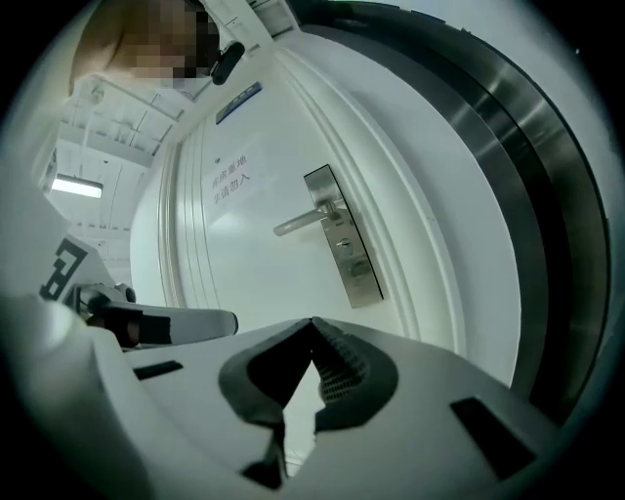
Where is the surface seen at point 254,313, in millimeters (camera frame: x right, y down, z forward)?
(-169, 188, 387)

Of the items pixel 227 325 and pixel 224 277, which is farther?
pixel 224 277

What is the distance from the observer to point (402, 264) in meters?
0.24

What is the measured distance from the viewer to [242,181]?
428 mm

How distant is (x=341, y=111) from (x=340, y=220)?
0.882 feet

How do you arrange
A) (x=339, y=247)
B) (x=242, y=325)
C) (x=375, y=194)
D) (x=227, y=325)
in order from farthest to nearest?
(x=242, y=325)
(x=339, y=247)
(x=375, y=194)
(x=227, y=325)

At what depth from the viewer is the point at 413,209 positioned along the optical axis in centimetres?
22.3

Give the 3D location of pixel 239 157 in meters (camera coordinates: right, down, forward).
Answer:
(-0.260, -0.322, 0.443)

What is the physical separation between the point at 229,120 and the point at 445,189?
851mm

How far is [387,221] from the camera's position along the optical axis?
0.818ft

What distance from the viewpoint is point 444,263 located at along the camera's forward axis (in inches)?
7.82

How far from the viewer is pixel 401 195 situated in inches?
9.11

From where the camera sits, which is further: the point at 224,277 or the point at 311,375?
the point at 224,277

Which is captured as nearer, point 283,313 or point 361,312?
point 361,312

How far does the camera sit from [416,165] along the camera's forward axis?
0.23 meters

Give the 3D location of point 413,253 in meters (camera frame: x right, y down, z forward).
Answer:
(0.172, 0.009, 0.225)

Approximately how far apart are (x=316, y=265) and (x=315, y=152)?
28.6 cm

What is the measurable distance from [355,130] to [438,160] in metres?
0.18

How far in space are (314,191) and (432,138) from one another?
0.29 metres

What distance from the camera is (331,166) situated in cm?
32.8

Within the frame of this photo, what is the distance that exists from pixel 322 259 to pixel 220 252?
0.36 m

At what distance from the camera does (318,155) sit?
0.34 m

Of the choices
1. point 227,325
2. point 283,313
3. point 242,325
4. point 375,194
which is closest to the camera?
point 227,325
